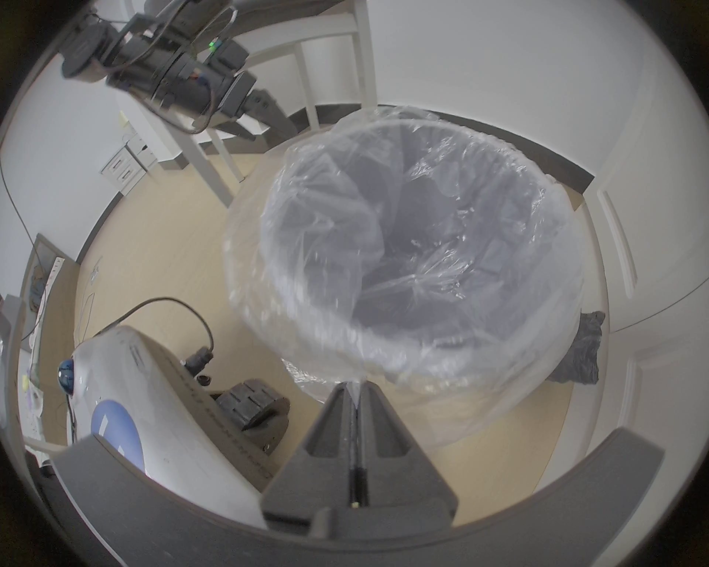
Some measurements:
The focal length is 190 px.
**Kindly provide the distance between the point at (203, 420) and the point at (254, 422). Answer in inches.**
3.8 inches

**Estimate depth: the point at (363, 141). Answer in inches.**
5.8 inches

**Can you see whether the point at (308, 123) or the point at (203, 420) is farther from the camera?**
the point at (308, 123)

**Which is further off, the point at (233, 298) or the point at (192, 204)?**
the point at (192, 204)

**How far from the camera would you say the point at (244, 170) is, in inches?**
24.6 inches

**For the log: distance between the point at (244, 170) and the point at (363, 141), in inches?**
28.8 inches

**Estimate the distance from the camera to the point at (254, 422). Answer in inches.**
6.9 inches

